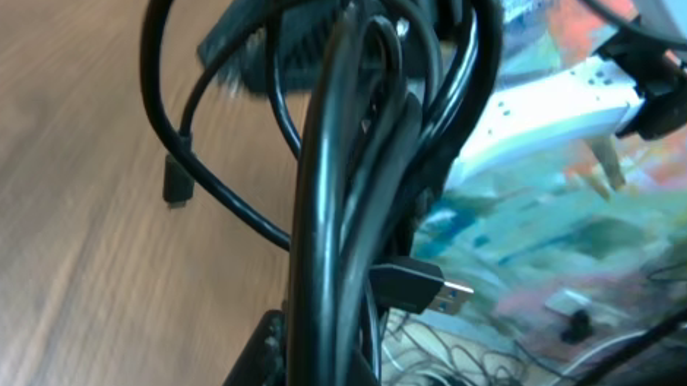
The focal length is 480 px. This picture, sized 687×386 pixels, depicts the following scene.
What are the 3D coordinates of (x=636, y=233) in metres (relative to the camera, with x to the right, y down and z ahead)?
(0.767, 0.104, 1.296)

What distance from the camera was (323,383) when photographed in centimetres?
6.6

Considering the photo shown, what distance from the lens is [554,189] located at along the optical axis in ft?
3.99

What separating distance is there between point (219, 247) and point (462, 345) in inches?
56.00

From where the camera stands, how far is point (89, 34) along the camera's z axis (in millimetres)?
525

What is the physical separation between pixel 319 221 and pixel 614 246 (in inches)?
58.19

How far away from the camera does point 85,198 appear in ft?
1.31

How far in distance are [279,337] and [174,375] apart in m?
0.31

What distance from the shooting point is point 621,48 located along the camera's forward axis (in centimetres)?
44.2

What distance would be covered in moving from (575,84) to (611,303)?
1.31 m

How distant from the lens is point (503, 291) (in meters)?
1.53

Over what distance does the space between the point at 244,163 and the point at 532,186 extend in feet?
2.98

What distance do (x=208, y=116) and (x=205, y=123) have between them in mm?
15

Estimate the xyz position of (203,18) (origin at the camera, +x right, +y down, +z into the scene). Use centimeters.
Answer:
(-19.8, -24.8, 65.1)

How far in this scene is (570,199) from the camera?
1238 mm

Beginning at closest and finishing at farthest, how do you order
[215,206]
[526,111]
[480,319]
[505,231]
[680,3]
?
[680,3] < [526,111] < [215,206] < [505,231] < [480,319]

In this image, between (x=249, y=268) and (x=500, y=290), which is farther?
(x=500, y=290)

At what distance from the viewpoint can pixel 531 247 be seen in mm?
1377

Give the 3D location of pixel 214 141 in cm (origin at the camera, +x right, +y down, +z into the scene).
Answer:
(-14.3, -5.7, 51.3)

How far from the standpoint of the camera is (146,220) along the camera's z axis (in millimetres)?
414

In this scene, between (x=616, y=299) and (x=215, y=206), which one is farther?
(x=616, y=299)

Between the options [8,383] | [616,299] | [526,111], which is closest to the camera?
[8,383]

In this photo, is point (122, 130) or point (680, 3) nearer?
point (680, 3)
